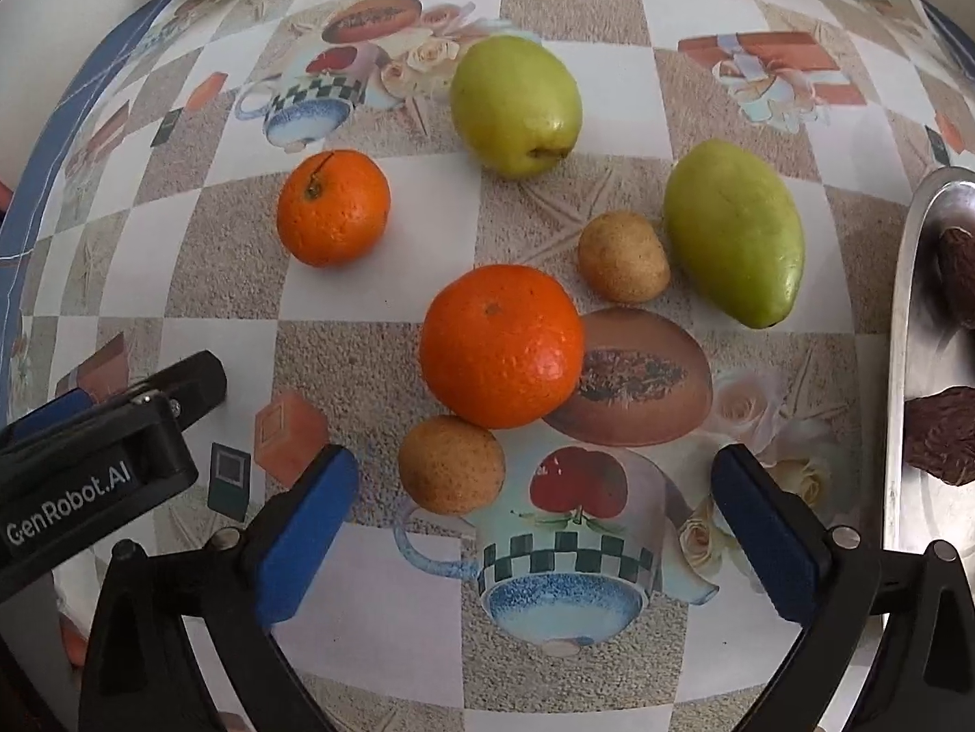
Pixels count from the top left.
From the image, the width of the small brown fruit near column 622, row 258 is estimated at 2 centimeters.
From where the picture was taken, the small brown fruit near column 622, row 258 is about 10 centimeters away.
